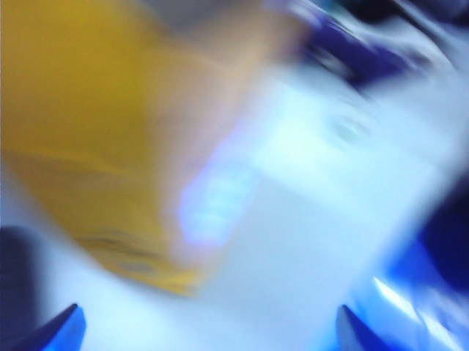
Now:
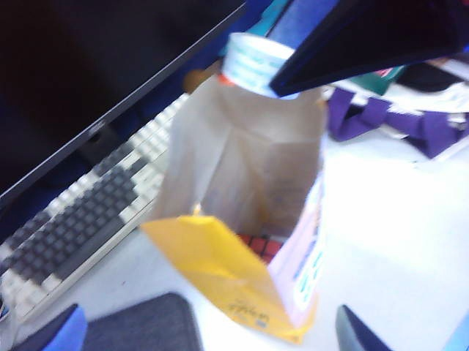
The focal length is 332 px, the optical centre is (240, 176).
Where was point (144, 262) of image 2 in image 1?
out of view
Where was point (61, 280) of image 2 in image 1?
out of view
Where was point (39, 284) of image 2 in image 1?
out of view
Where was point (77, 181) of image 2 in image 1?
out of view
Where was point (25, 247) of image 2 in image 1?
out of view
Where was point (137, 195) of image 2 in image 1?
out of view
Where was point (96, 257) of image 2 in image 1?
out of view
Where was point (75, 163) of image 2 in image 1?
out of view
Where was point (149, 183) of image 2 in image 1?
out of view
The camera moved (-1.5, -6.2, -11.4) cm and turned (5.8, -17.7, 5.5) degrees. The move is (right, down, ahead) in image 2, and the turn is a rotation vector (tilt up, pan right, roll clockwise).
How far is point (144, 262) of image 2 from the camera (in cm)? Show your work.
Same point in image 1: out of view, so can't triangulate
Depth by eye ≈ 51.2 cm
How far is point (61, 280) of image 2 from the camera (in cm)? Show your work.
Same point in image 1: out of view, so can't triangulate
Depth by eye ≈ 48.7 cm
